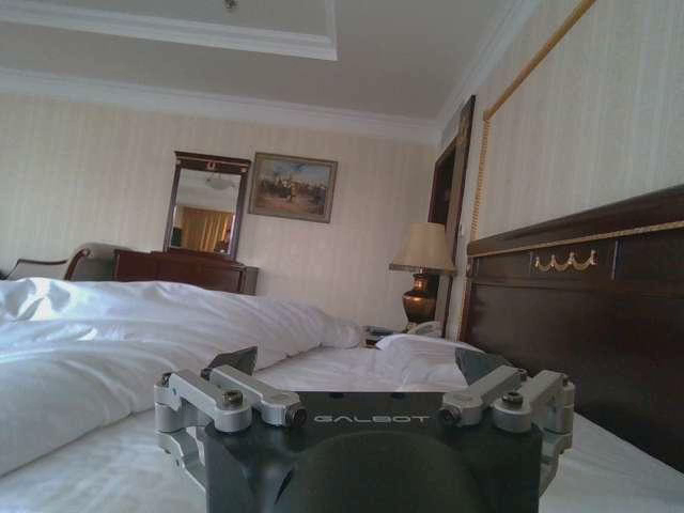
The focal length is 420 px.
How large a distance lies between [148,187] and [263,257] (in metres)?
1.33

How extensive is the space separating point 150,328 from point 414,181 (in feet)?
11.10

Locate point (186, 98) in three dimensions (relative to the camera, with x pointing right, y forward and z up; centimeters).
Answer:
(-148.7, 410.3, 158.6)

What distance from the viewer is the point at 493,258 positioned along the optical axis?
190.5 cm

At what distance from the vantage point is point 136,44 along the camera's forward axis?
325.5 cm

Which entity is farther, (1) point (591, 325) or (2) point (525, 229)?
(2) point (525, 229)

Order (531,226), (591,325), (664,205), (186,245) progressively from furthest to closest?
(186,245), (531,226), (591,325), (664,205)

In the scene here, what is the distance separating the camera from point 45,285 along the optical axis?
0.90m

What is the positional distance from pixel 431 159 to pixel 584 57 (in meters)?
2.62

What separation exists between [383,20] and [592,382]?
237.4cm

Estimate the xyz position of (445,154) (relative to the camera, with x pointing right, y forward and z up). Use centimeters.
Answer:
(91.4, 354.6, 89.3)

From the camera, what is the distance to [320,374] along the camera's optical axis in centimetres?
144.3

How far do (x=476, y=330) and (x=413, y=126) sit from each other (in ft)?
8.47

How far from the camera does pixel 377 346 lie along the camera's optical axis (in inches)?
80.54

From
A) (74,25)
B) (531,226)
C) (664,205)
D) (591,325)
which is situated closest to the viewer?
(664,205)

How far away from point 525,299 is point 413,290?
119.0 centimetres

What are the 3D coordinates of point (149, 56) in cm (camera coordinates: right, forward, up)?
(-154.6, 340.9, 167.3)

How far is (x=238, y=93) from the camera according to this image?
12.907ft

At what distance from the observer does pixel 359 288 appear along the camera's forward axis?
13.074 ft

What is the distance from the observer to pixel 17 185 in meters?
4.10

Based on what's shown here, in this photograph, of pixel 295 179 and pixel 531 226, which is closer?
pixel 531 226

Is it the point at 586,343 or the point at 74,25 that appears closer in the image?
the point at 586,343

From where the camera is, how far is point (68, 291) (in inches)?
35.43
